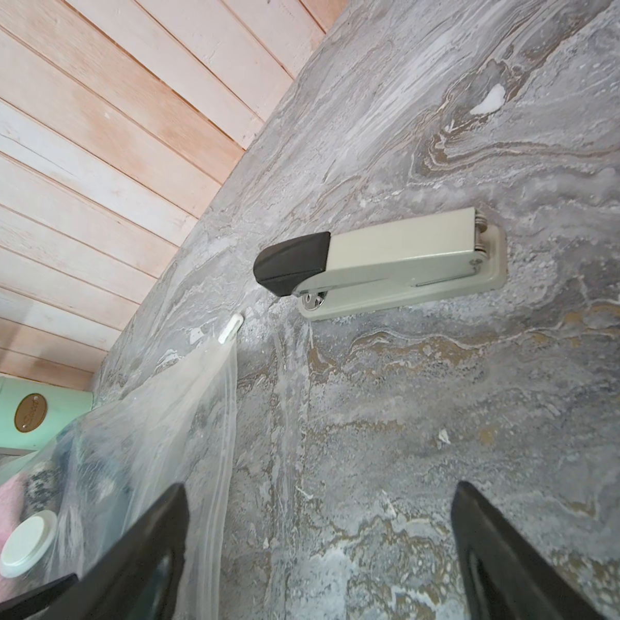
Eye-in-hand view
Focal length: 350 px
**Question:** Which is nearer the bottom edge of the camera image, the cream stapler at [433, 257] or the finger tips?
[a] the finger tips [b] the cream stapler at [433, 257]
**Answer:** [a] the finger tips

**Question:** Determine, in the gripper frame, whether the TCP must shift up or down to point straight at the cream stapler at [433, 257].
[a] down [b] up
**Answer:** [b] up

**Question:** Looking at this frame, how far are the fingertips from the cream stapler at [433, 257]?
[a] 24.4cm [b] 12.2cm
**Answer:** [b] 12.2cm

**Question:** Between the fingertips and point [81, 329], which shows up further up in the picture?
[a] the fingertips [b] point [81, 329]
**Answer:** [b] point [81, 329]

